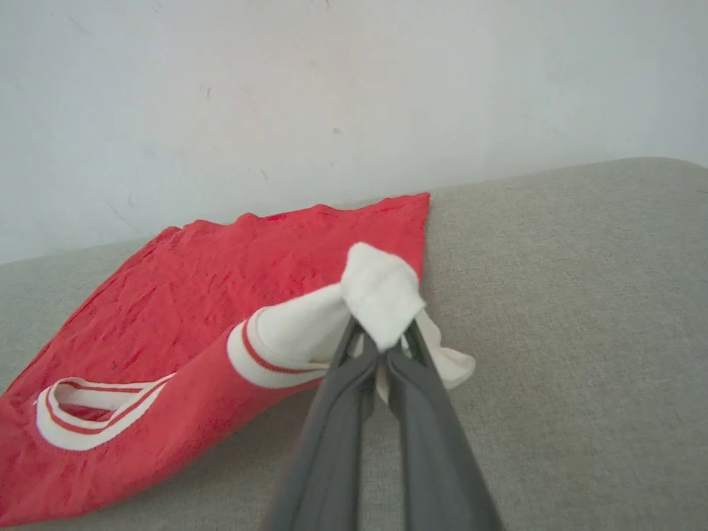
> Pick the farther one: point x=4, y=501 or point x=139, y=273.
Point x=139, y=273
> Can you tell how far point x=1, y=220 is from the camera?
25.6 in
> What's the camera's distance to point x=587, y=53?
17.3 in
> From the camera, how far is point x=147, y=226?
25.7 in
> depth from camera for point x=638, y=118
19.3 in
